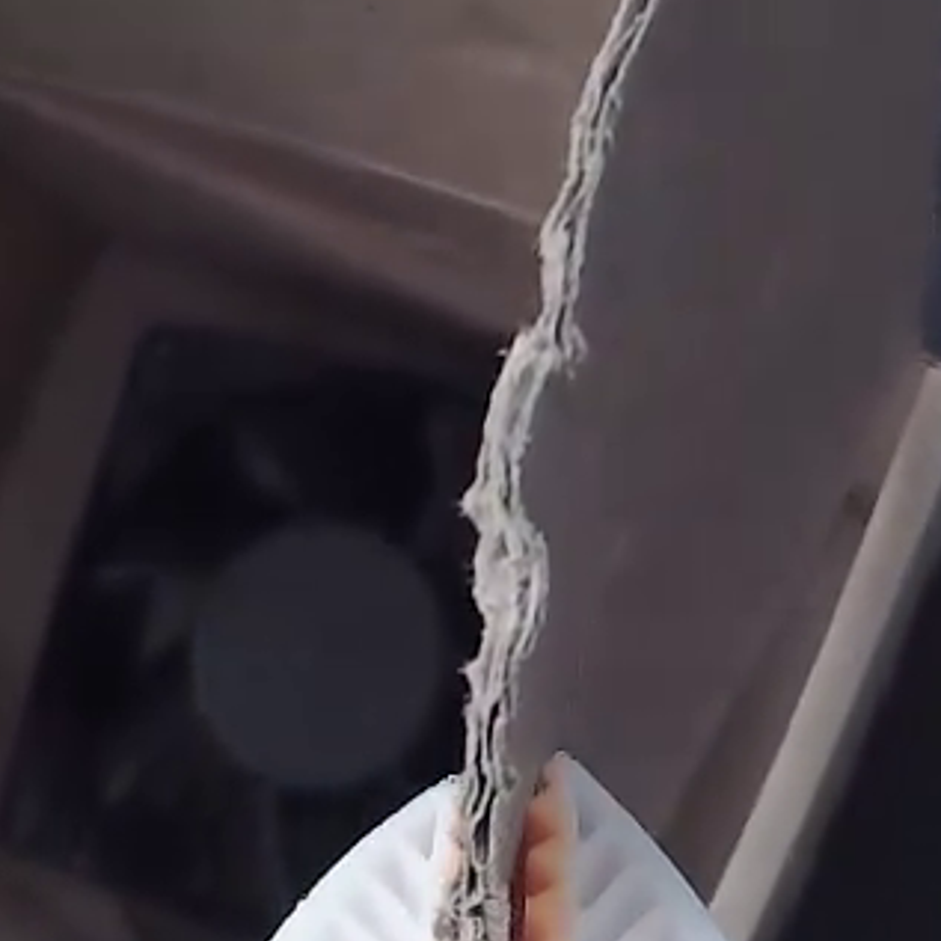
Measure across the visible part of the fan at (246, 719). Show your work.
True span ≈ 10.0 cm
Edge pixels: (197, 919), (336, 363)
Apparent span = √((336 - 197)² + (919 - 363)²) = 573 px
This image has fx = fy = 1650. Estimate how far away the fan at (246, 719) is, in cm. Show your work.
Distance from the camera = focal length · true span / apparent span = 1650 · 10.0 / 573 = 28.8 cm
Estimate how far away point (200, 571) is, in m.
0.28
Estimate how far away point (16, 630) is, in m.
0.29
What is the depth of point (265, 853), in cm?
27.2
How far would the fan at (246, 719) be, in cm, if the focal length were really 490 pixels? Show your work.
Distance from the camera = focal length · true span / apparent span = 490 · 10.0 / 573 = 8.6 cm
